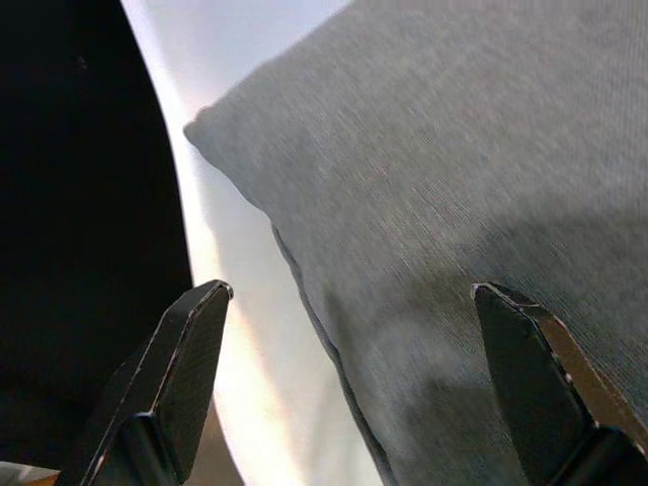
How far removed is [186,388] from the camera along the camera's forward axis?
0.258 feet

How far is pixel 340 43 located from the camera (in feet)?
0.649

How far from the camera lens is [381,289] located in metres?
0.143

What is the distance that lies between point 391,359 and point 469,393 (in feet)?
0.096

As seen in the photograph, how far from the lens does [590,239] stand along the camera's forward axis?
0.106 m

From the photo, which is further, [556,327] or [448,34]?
[448,34]

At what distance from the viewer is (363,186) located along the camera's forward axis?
0.154m

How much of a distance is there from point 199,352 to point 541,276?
8.9 cm

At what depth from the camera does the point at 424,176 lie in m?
0.137

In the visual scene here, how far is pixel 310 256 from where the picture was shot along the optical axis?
188mm

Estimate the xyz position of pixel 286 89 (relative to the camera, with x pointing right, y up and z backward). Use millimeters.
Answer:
(-20, 76, -204)

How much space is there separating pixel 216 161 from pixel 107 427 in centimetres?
20.0

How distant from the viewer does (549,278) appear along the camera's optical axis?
0.109 m

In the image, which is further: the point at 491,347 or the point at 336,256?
the point at 336,256

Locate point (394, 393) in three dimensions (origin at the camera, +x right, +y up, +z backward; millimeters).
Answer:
(23, -53, -144)

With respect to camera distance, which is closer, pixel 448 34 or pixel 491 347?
pixel 491 347

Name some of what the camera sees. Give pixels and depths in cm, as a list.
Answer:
- pillow (456,152): 13.5 cm

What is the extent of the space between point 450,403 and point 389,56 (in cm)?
14.0
